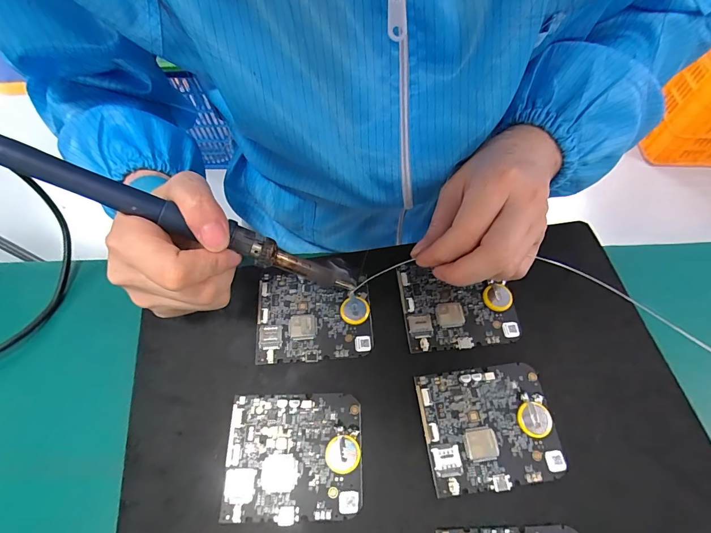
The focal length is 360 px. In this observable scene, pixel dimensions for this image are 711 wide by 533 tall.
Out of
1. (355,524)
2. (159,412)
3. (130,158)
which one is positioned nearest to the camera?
(355,524)

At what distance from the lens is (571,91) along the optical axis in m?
0.25

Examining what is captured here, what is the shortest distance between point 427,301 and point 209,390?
0.514 ft

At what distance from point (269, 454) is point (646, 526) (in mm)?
212

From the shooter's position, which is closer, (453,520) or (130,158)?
(453,520)

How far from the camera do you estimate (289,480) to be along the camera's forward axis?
0.20 meters

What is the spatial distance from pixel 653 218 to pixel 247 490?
6.149 feet

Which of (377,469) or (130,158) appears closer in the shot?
(377,469)

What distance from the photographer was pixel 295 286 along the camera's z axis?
0.26 metres

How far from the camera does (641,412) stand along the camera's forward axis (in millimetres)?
227

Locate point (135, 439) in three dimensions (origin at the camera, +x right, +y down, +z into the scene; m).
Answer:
(-0.134, 0.105, 0.217)

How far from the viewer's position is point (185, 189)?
192mm

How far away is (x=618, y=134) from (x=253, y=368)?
306mm

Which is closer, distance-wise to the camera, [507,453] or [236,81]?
[507,453]

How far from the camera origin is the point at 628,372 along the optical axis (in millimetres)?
237

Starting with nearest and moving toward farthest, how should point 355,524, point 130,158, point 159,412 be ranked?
point 355,524 < point 159,412 < point 130,158

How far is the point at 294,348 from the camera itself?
0.783ft

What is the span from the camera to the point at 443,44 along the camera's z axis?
213 millimetres

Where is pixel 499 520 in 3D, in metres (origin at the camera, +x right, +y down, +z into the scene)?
(0.078, 0.139, 0.195)

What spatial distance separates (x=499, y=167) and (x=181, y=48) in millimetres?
241

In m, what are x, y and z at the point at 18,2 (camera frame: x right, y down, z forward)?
(-0.209, -0.164, 0.221)

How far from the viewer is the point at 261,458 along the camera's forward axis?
209 millimetres

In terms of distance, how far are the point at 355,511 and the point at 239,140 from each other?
0.31 m
